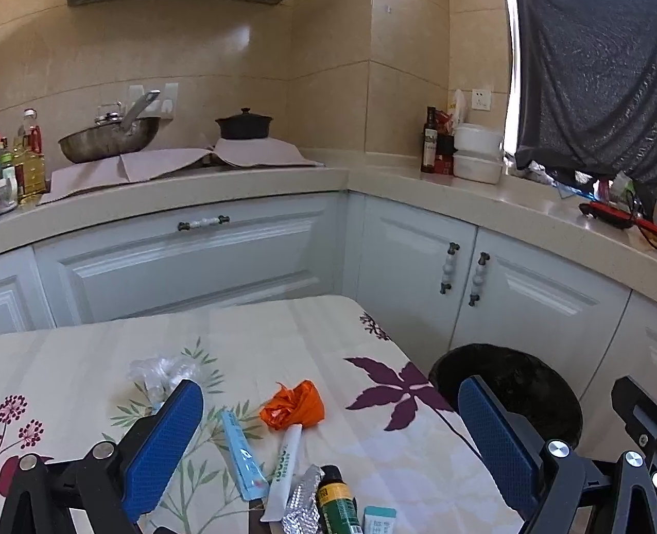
Work out how far the light blue tube located at <242, 455> is from the counter located at <67, 214>. In cm, please.
Answer: 54.5
Would you say the point at <172, 223> or the point at <281, 364> is farther from the camera?
Answer: point at <172, 223>
How far is the white tube located at <284, 469> to the dark green bottle located at <337, 507>? In cm, please.
Answer: 5.3
Which object lies further away from the lens, the light blue tube located at <242, 455> or the orange wad located at <294, 404>?
Answer: orange wad
Checking: how far is the foil strip located at <302, 513> from my camera right now? In cm, please.
Answer: 16.9
What distance separates the white tube located at <284, 469> from the camera? In cm, please.
Answer: 20.2
How far is the point at <544, 309> beyond the dark green bottle located at <337, 507> as seen from the camera? In cm, please.
Answer: 31.9
